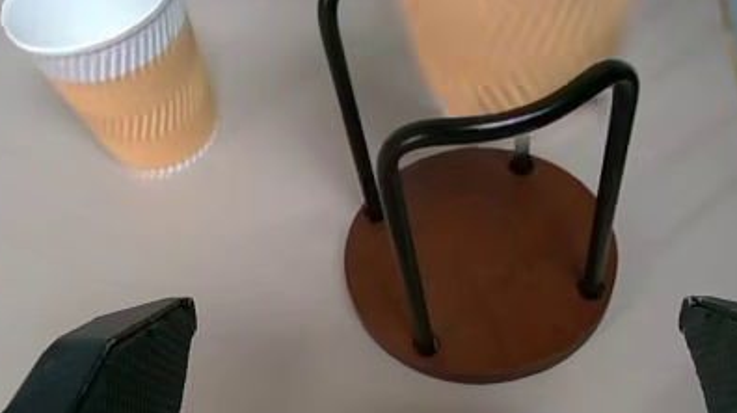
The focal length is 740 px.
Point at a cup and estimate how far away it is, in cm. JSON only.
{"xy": [95, 12], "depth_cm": 32.1}
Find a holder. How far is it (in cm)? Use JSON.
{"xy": [518, 302], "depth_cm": 27.3}
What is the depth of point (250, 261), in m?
0.312
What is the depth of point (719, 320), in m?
0.094
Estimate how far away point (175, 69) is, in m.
0.304
